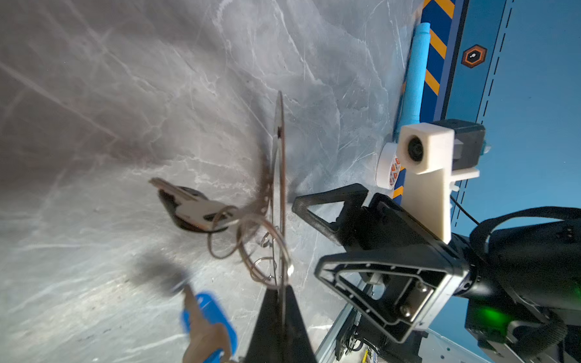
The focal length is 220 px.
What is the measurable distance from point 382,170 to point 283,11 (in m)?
0.355

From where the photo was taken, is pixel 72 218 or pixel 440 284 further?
pixel 440 284

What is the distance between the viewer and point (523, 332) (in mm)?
210

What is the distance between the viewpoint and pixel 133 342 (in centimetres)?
12.8

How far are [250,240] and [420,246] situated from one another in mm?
130

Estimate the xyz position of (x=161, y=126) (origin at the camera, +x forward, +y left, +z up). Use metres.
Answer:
(0.114, 0.070, 0.028)

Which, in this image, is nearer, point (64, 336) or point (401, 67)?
point (64, 336)

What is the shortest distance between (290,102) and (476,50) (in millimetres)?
599

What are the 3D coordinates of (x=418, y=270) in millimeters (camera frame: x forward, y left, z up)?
(147, -82, -53)

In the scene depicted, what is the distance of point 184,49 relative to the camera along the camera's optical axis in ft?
0.376

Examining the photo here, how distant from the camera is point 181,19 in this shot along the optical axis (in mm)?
110

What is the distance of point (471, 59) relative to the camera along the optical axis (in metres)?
0.539

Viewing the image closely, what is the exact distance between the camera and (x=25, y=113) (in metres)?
0.076

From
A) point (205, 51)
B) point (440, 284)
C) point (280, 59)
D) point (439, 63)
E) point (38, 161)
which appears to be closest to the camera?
point (38, 161)

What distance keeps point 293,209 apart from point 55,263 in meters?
0.166

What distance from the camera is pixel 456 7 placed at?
0.528 metres

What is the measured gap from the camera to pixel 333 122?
0.266 metres

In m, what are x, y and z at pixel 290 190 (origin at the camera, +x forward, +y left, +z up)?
(0.224, 0.001, -0.009)

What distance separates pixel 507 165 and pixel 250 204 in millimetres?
682

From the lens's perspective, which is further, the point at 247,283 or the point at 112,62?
the point at 247,283

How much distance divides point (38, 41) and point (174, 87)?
5.0 centimetres

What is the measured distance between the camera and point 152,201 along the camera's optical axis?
0.119m

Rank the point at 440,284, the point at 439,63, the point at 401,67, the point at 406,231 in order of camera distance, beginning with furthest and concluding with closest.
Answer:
the point at 439,63
the point at 401,67
the point at 406,231
the point at 440,284
